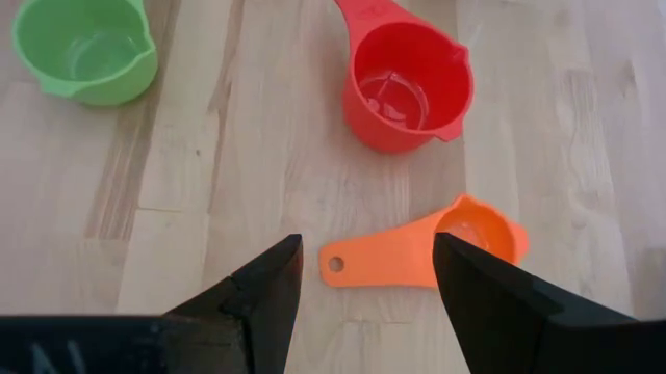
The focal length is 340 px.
Which one is farther, camera-wise: the orange cup @ (x=412, y=254) or the red cup @ (x=405, y=85)? Return JSON.
Answer: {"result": "red cup"}
From the camera, how far is the green cup @ (x=85, y=47), in centimetres? Return JSON.
Answer: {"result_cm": 23}
Tell me how far into the scene the point at (x=315, y=163) sits, measured from the camera. (Unit: centimetres) Return JSON.
Answer: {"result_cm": 25}
Estimate how far from the lens the point at (x=463, y=27) is. (Unit: centimetres) Return JSON.
Answer: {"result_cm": 30}
How far away does the point at (x=554, y=268) sit from the point where this was shot, in centimetres? Return JSON.
Answer: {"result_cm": 26}
Give me the depth of the point at (x=187, y=161). (Unit: centimetres) Return JSON.
Answer: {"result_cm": 23}
What's the distance to the point at (x=126, y=155) from the camera position, in centimetres? Return JSON.
Answer: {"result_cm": 22}
